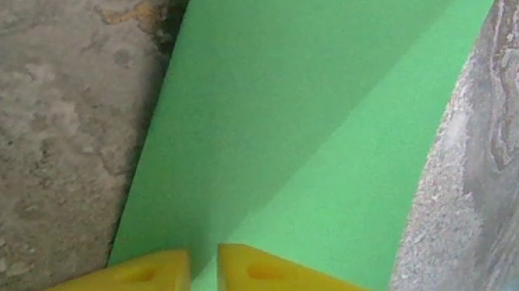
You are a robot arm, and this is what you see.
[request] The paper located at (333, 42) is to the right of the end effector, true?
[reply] yes
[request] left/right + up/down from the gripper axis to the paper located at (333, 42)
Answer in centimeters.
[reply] right 2.5 cm / up 3.4 cm
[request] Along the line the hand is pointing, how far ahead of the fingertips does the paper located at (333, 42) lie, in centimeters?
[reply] 2.2 cm
